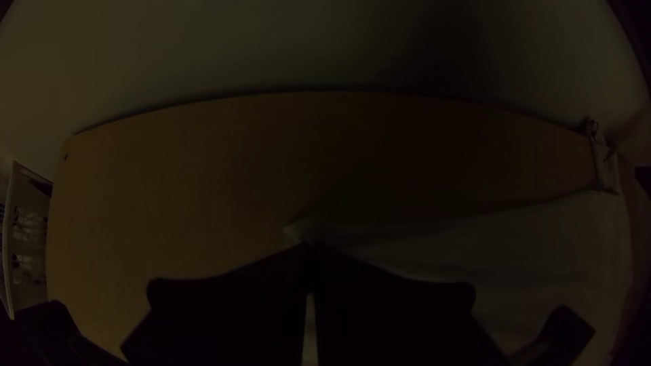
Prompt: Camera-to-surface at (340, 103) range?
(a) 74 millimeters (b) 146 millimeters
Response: b

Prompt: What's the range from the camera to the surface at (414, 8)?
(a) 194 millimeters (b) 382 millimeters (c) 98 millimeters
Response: c

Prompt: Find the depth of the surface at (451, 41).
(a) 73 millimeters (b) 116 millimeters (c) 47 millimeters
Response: b

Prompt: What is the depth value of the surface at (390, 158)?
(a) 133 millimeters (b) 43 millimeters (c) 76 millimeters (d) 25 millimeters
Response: a

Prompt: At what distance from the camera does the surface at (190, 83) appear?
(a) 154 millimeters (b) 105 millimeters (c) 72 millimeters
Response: a

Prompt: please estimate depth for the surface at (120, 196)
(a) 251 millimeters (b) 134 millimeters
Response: b

